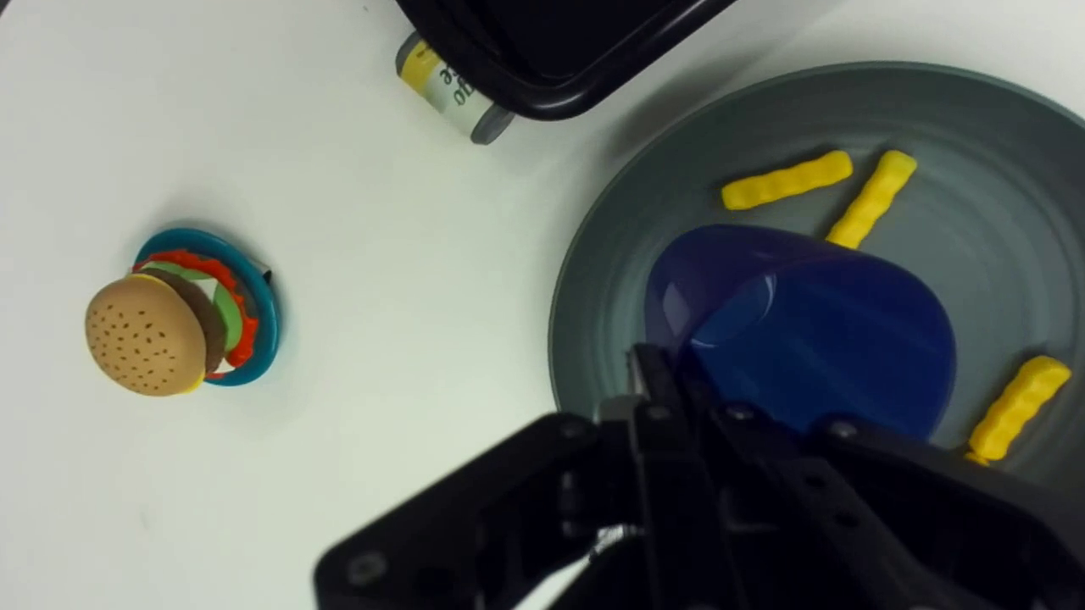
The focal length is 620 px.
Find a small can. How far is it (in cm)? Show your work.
Pixel: (464, 107)
Edges: (400, 49), (499, 133)
Apparent size = √((499 − 400)² + (133 − 49)²) = 130 px
True size ≈ 5.6 cm
Depth = focal length × true size / apparent size = 620 × 5.6 / 130 = 26.7 cm
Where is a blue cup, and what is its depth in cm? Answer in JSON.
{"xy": [811, 327], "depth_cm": 20.3}
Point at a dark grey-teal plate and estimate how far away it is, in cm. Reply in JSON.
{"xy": [981, 227], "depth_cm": 26.5}
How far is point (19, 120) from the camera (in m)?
0.359
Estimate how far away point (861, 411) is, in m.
0.181
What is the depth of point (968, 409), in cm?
29.2
